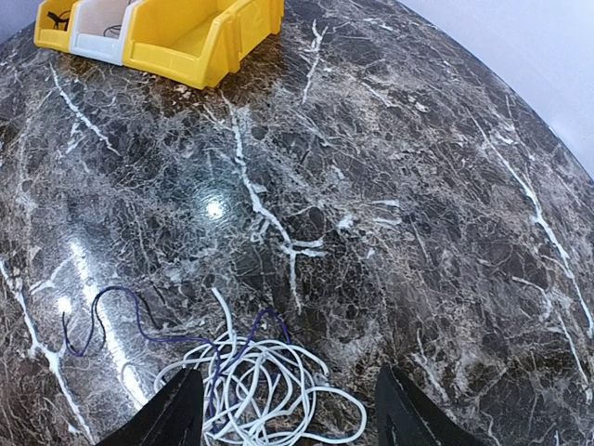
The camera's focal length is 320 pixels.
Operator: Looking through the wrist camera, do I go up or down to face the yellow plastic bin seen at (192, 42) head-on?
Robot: Up, toward the yellow plastic bin seen at (192, 42).
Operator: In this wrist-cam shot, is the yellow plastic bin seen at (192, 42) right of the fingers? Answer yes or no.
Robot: no
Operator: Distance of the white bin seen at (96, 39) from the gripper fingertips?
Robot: About 409 mm from the white bin seen at (96, 39).
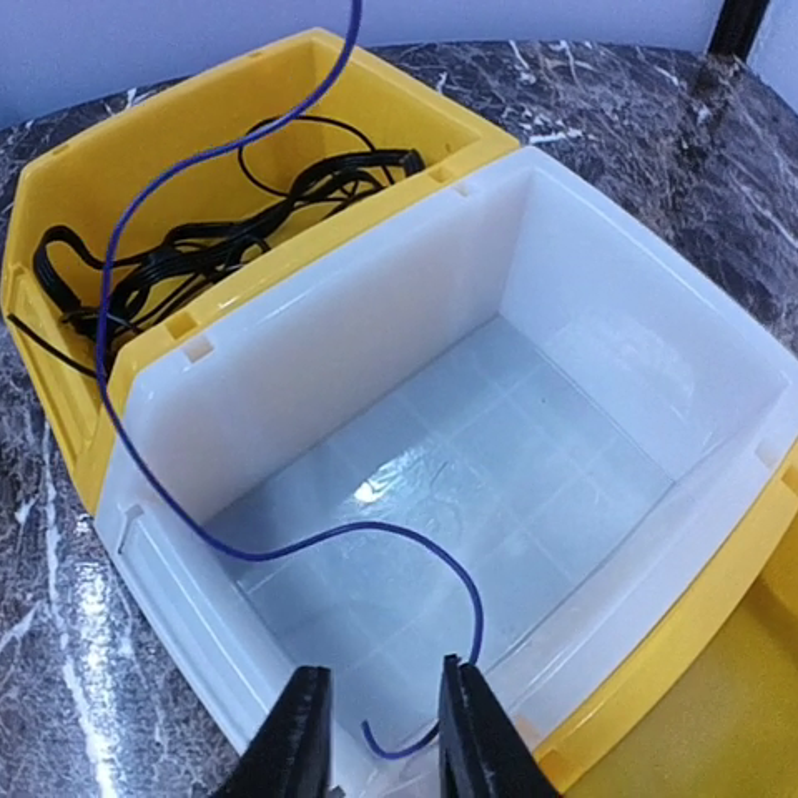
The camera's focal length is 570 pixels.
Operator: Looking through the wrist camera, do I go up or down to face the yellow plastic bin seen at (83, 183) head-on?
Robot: Up, toward the yellow plastic bin seen at (83, 183).
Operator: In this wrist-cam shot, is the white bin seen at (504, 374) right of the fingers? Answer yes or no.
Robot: yes
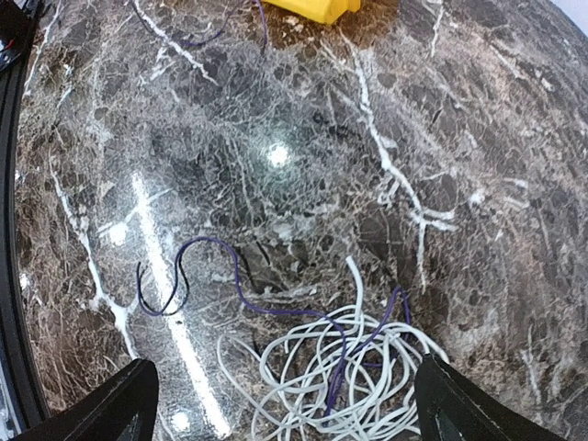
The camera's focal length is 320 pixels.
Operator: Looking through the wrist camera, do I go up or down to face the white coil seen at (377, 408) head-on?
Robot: Down, toward the white coil.
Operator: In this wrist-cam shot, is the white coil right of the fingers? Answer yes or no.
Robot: yes
